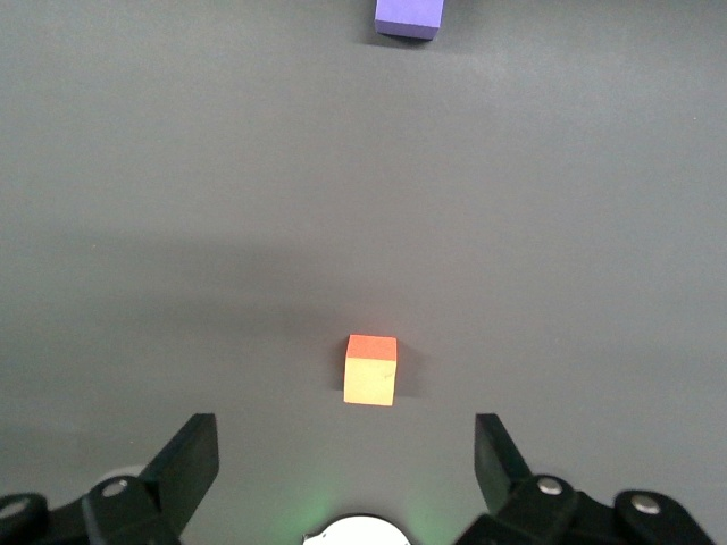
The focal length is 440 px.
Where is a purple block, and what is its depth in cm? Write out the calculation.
Pixel: (400, 17)
Endpoints: (375, 19), (440, 19)
Span in pixels = 440 - 375 = 65 px
Physical span: about 6.2 cm
Depth = focal length * physical span / span in pixels = 440 * 6.2 / 65 = 42.0 cm
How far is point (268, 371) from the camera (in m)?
0.595
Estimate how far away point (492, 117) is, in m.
0.484
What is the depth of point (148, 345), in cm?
59.2
